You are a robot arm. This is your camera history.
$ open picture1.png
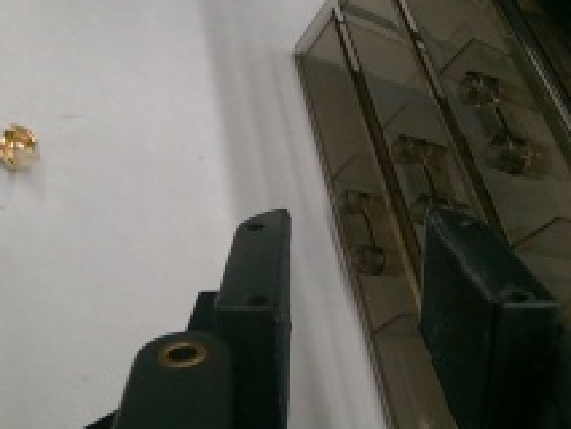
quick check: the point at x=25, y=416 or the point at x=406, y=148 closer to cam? The point at x=25, y=416
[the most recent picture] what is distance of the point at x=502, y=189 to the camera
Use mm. 176 mm
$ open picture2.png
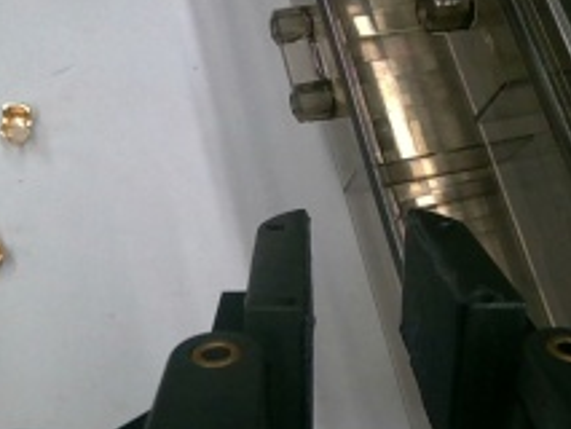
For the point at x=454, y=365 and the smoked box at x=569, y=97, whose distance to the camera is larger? The smoked box at x=569, y=97
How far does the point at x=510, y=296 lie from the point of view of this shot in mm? 74 mm
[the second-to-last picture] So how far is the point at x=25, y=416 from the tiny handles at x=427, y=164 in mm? 145 mm
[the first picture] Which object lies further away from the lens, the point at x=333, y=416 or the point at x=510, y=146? The point at x=333, y=416
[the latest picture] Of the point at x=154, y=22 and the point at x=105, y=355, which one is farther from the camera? The point at x=154, y=22
